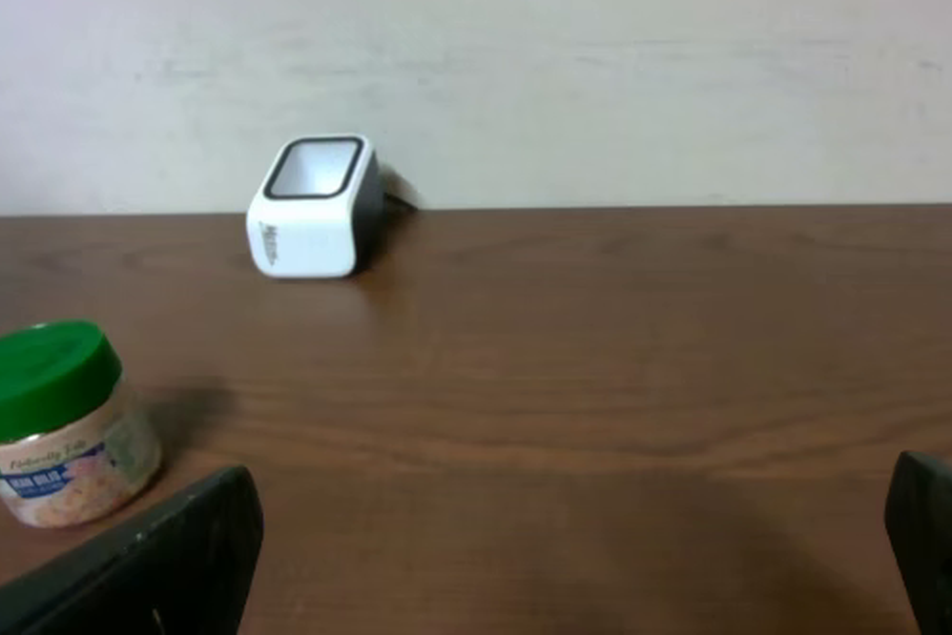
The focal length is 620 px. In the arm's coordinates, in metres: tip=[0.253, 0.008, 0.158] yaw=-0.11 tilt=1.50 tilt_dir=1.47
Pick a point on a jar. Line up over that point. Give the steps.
Jar: pixel (60, 441)
Spot straight below the gripper: below the picture
Gap right in the picture ≈ -0.237 m
Gap up in the picture ≈ 0.142 m
Picture right, in the arm's axes = (cos(yaw), sin(yaw)) = (cos(-0.11), sin(-0.11)) = (0.994, -0.110)
Picture up, in the arm's axes = (-sin(yaw), cos(yaw)) = (0.110, 0.994)
Move = gap right × picture right + gap up × picture up = -0.237 × (0.994, -0.110) + 0.142 × (0.110, 0.994) = (-0.220, 0.167) m
New position = tip + move = (0.253, 0.008) + (-0.220, 0.167) = (0.033, 0.175) m
Length of the move = √((-0.220)² + 0.167²) = 0.276 m
Lined up before moving (within 0.02 m)? 0.276 ≥ 0.02, so no
